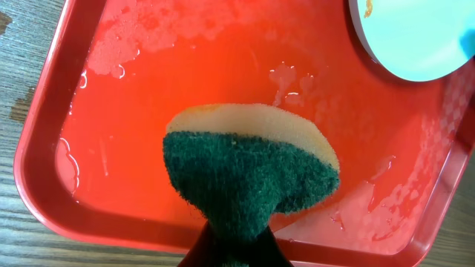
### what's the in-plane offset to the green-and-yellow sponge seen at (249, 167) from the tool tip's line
4 millimetres to the right, 34 millimetres up

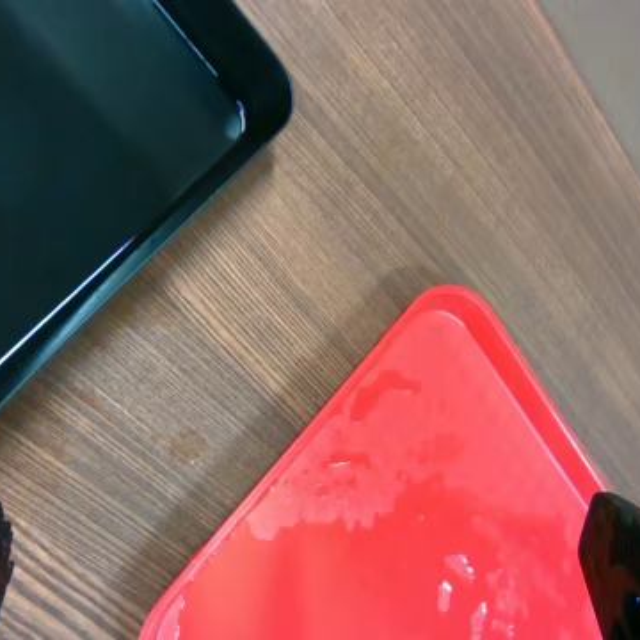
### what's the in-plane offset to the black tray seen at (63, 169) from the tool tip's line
106 millimetres to the left, 19 millimetres up

